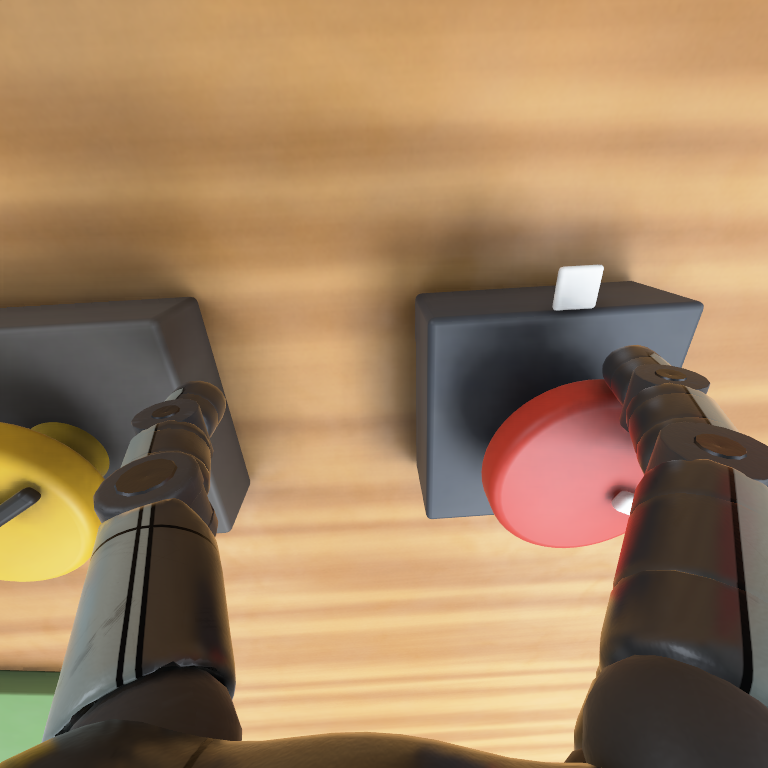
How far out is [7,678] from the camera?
30.7cm

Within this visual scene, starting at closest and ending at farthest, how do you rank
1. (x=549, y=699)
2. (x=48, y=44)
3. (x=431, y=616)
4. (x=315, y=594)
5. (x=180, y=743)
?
1. (x=180, y=743)
2. (x=48, y=44)
3. (x=315, y=594)
4. (x=431, y=616)
5. (x=549, y=699)

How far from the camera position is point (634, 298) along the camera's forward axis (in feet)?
0.484

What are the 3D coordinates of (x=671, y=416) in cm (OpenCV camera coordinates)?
(6.2, 0.7, 7.6)

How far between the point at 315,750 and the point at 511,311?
0.137 meters

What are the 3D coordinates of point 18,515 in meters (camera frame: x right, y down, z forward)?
(-0.130, 0.047, 0.126)

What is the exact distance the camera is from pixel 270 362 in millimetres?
190

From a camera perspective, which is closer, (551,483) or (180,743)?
(180,743)

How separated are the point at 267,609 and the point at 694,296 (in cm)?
35.9

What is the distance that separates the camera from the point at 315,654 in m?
0.323

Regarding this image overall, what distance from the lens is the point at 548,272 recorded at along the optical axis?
0.174m

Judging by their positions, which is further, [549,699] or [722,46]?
[549,699]

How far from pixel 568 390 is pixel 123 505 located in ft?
0.421

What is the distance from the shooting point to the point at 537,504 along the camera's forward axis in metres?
0.134

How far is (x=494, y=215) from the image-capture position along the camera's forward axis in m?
0.161

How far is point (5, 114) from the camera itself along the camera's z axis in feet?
0.450

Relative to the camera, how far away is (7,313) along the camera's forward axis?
157 mm

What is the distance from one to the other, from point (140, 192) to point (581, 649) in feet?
1.588

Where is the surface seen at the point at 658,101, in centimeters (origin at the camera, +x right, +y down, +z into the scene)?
(11.2, -11.5, 14.5)

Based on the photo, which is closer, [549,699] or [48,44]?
[48,44]

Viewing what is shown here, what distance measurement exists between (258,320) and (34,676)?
399mm

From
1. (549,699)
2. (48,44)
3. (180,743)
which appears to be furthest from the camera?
(549,699)

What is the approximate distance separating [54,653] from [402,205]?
0.450m
